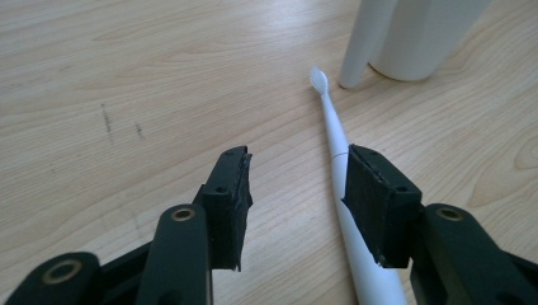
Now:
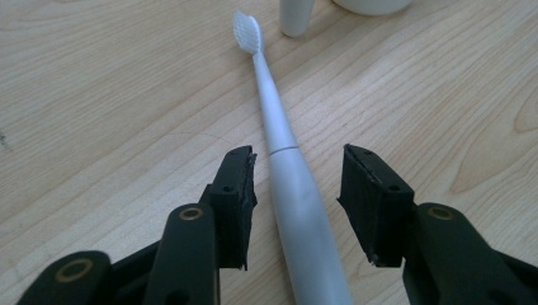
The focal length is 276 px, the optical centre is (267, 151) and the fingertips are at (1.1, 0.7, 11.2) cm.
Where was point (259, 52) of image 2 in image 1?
[326, 93]
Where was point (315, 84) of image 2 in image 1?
[362, 120]
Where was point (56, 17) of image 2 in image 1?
[185, 61]
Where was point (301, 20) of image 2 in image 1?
[353, 78]
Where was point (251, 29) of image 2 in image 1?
[322, 79]
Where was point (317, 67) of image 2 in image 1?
[364, 110]
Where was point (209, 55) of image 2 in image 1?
[287, 94]
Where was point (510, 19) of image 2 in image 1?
[503, 93]
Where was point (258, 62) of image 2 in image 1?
[325, 99]
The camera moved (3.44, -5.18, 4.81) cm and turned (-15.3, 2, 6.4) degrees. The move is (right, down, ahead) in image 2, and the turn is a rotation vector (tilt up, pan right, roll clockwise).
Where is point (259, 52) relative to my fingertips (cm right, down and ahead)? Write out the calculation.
In image 1: (326, 93)
Lens distortion: small
Without the rotation = (326, 93) rotated by (15.3, -2, -6.4) degrees = (310, 4)
Shift in x = 310 - 259 = 51 px
Pixels from centre = 310 - 267 = 43 px
Depth = (focal length · move right - pixels from centre · move ahead) / shift = (276 · 3.44 - 43 · 4.81) / 51 = (949.44 - 206.83) / 51 = 742.61 / 51 = 14.6 cm
Right of the camera = (x - centre x) · depth / focal length = (259 - 267) · 14.6 / 276 = -0.4 cm
Down from the camera = (y - centre y) · depth / focal length = (52 - 151) · 14.6 / 276 = -5.2 cm
From the fingertips = (right, down, depth) - fingertips = (-0.4, -5.2, 14.6) - (1.1, 0.7, 11.2) = (-1.5, -5.9, 3.4) cm
Between the fingers? no
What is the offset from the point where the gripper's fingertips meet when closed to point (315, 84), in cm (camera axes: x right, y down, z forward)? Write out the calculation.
In image 1: (362, 120)
Lens distortion: small
Without the rotation = (362, 120) rotated by (15.3, -2, -6.4) degrees = (349, 31)
Shift in y = 31 - 84 = -53 px
Pixels from centre = 31 - 151 = -120 px
Depth = (focal length · move down - pixels from centre · move ahead) / shift = (276 · (-5.18) - (-120) · 4.81) / (-53) = (-1429.68 - (-577.2)) / (-53) = -852.48 / (-53) = 16.1 cm
Right of the camera = (x - centre x) · depth / focal length = (315 - 267) · 16.1 / 276 = 2.8 cm
Down from the camera = (y - centre y) · depth / focal length = (84 - 151) · 16.1 / 276 = -3.9 cm
From the fingertips = (right, down, depth) - fingertips = (2.8, -3.9, 16.1) - (1.1, 0.7, 11.2) = (1.7, -4.6, 4.9) cm
Between the fingers? no
